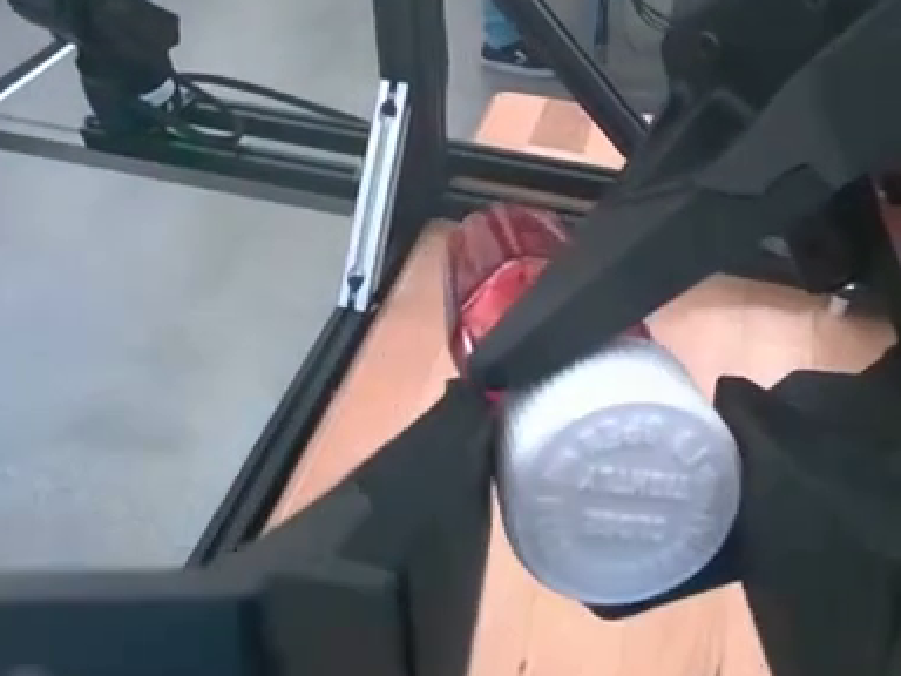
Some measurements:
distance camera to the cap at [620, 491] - 89 millimeters
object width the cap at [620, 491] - 29 millimeters
